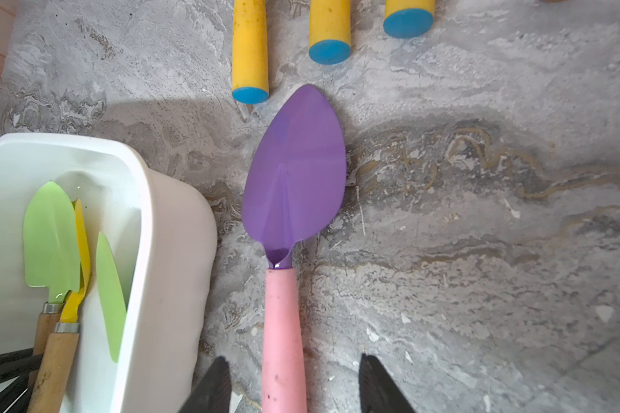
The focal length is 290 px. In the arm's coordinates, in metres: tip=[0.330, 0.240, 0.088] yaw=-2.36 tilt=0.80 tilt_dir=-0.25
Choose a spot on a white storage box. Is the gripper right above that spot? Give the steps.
White storage box: at (153, 214)
Where the gripper would land: (363, 332)
Error right in the image: about -0.080 m
Error up in the image: about 0.056 m
Image right, in the arm's axes = (cos(yaw), sin(yaw)) = (cos(-2.36), sin(-2.36)) = (-0.710, -0.704)
Image up, in the arm's axes = (-sin(yaw), cos(yaw)) = (0.704, -0.710)
Move = error right * image right + error up * image up = -0.080 * (-0.710, -0.704) + 0.056 * (0.704, -0.710) = (0.096, 0.017) m
New position = tip + move = (0.330, 0.240) + (0.096, 0.017) = (0.426, 0.257) m
Length of the move = sqrt(0.096^2 + 0.017^2) = 0.097 m
Lined up (within 0.02 m)? 0.097 >= 0.02, so no
